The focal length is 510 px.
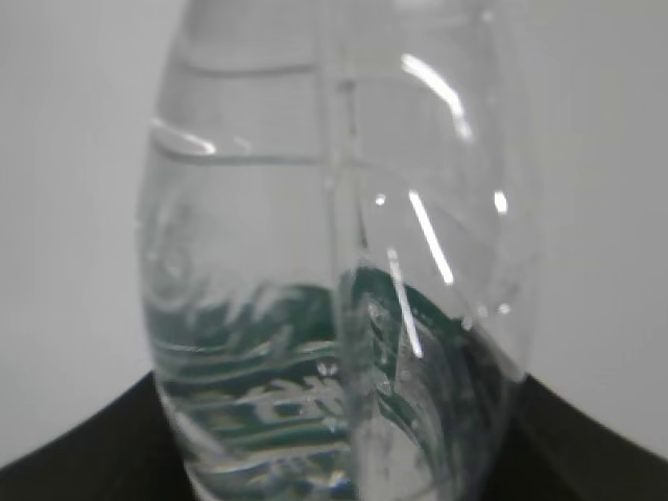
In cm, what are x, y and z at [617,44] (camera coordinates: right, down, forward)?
(13.4, -8.9, 24.6)

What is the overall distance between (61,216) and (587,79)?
304 mm

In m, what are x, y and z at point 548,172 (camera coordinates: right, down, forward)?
(0.107, -0.030, 0.259)

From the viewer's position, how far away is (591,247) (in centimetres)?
25.4

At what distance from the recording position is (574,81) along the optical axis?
25.3cm

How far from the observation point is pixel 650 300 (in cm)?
24.5

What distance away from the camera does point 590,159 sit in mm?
253

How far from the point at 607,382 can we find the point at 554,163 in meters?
0.109

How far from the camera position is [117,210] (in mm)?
317

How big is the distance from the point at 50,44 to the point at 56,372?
201 millimetres

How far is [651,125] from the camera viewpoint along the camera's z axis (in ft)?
0.800

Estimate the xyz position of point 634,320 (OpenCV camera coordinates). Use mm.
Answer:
(142, 43, 247)

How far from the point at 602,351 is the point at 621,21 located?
0.157 meters

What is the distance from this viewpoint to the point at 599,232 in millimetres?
253

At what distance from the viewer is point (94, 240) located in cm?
31.7

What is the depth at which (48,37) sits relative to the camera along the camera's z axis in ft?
1.032

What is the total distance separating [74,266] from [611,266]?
0.991ft

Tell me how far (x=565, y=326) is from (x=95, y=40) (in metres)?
0.312
